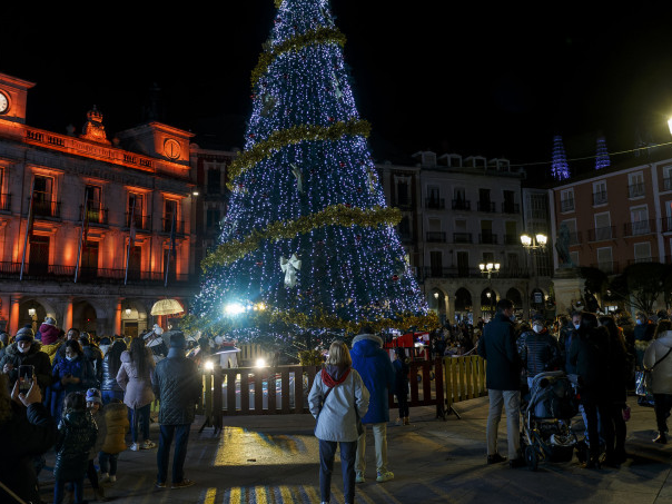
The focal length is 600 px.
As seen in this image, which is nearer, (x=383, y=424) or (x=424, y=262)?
(x=383, y=424)

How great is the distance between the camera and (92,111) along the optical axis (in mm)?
37041

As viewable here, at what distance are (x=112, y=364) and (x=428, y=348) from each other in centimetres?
913

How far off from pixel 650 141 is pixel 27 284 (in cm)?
4202

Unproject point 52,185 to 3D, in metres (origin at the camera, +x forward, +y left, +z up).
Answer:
(34.80, 16.00, 3.82)

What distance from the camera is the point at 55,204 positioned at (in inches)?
1362

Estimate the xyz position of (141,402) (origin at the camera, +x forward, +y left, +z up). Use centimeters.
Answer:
(862, 269, -209)

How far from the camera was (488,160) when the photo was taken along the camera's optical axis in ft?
174

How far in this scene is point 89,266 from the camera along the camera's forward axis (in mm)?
35843

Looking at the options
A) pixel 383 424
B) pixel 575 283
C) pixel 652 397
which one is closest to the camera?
pixel 383 424

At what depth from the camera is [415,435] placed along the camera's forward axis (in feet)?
29.9

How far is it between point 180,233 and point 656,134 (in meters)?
35.7

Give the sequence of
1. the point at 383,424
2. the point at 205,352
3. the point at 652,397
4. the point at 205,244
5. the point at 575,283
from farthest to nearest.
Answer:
the point at 205,244 > the point at 575,283 > the point at 205,352 > the point at 652,397 > the point at 383,424

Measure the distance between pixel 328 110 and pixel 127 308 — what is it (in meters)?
26.1

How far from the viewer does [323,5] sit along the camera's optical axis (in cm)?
1563

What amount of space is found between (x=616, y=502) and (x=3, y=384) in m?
4.98

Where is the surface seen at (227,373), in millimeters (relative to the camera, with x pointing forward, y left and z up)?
(10834, 1910, -2142)

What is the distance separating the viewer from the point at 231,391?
10.9m

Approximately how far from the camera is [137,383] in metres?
8.56

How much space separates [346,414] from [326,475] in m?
0.55

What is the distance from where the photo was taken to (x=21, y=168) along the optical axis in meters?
33.0

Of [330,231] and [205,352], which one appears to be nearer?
[205,352]

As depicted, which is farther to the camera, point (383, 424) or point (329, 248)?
point (329, 248)
